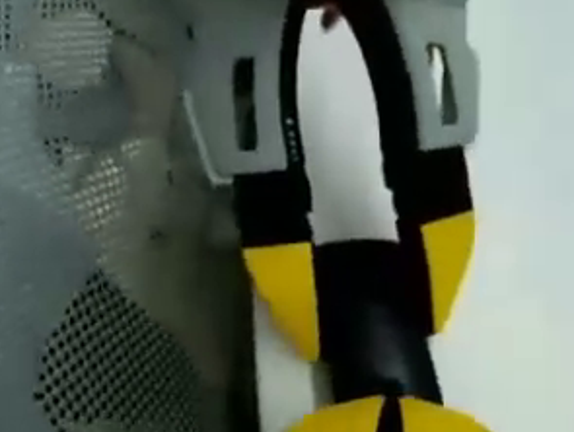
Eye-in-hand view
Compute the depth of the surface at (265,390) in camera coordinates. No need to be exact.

From where the picture was taken, the surface at (265,390) is about 6 inches away.

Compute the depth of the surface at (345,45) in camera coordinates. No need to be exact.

From where the picture was taken, the surface at (345,45) is about 10 inches away.

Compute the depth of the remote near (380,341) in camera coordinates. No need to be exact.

From where the picture was taken, the remote near (380,341) is about 5 inches away.

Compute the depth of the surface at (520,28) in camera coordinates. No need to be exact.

From where the picture was taken, the surface at (520,28) is about 11 inches away.

